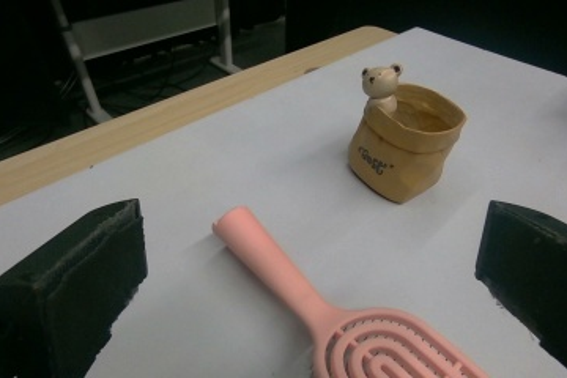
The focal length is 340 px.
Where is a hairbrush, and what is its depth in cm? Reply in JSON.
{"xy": [374, 342], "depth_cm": 18.7}
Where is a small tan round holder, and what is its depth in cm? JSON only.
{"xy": [403, 139], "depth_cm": 26.1}
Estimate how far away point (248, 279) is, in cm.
24.7
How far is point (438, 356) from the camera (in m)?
0.18
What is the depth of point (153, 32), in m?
1.61
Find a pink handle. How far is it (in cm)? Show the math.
Pixel: (240, 230)
Opposite edges: (226, 214), (322, 320)
Apparent size = √((322 − 226)² + (320 − 214)²) = 143 px
Physical size ≈ 9.5 cm
Depth = focal length × physical size / apparent size = 340 × 9.5 / 143 = 22.6 cm
